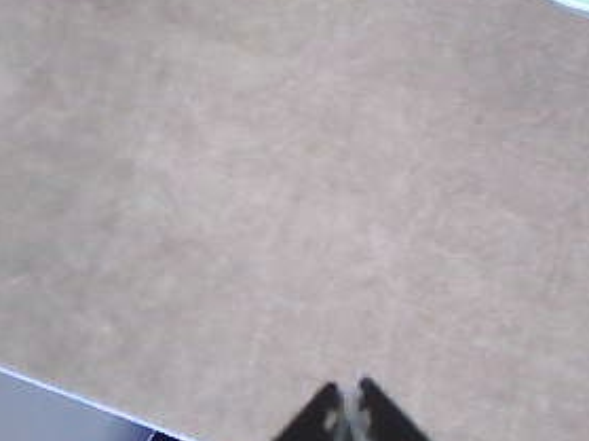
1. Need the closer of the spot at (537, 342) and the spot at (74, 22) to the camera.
spot at (537, 342)
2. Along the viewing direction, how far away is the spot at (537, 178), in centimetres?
38.9
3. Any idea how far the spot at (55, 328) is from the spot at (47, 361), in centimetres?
1.6
